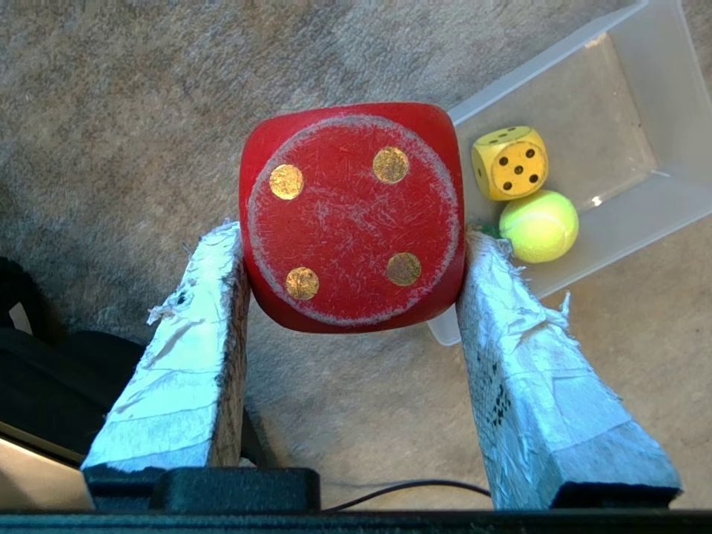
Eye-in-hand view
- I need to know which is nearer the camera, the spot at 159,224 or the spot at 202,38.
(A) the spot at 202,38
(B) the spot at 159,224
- (A) the spot at 202,38
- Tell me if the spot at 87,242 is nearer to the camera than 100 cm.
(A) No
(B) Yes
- (B) Yes
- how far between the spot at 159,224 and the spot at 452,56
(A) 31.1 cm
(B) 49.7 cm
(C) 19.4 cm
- (A) 31.1 cm
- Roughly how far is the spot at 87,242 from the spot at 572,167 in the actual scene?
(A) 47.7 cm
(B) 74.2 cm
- (A) 47.7 cm
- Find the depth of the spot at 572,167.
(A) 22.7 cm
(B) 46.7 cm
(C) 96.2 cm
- (B) 46.7 cm
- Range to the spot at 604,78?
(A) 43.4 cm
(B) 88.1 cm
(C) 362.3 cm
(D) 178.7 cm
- (A) 43.4 cm
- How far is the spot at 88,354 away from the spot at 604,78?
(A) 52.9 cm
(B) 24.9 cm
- (A) 52.9 cm
